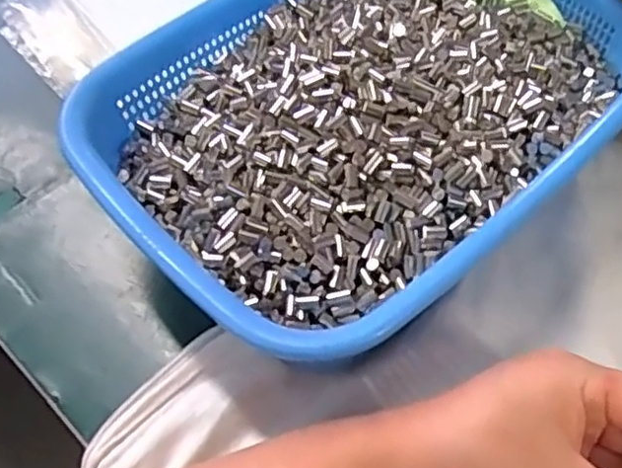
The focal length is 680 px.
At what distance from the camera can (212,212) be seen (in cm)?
32.6

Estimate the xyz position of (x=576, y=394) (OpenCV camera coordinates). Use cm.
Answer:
(9.7, 5.9, 24.0)

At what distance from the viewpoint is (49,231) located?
0.39 meters

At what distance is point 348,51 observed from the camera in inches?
14.02

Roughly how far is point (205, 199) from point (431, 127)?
11.4 cm

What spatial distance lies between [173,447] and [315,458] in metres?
0.09

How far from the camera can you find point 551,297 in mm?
338

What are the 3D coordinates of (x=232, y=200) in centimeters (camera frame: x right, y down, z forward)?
(-3.6, -1.5, 32.5)

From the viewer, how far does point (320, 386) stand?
0.32 m

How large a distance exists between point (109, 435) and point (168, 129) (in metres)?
0.15

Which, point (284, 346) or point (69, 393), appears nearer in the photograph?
point (284, 346)

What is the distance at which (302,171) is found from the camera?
0.33m

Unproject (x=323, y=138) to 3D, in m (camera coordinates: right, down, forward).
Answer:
(0.007, -0.046, 0.329)

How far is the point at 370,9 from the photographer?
1.269ft

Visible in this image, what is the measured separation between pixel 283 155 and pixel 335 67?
0.06 meters

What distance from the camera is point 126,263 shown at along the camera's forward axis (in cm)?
37.2

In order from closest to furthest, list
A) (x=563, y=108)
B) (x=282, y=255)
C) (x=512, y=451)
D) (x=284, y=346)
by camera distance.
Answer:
(x=512, y=451) < (x=284, y=346) < (x=282, y=255) < (x=563, y=108)

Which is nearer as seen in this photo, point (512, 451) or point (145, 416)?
point (512, 451)

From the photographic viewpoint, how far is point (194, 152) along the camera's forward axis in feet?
1.15

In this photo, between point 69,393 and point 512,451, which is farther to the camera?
point 69,393

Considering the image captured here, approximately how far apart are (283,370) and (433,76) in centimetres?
16.6

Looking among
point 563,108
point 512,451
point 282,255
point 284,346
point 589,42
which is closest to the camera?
point 512,451

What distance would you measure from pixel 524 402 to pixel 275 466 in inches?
3.74
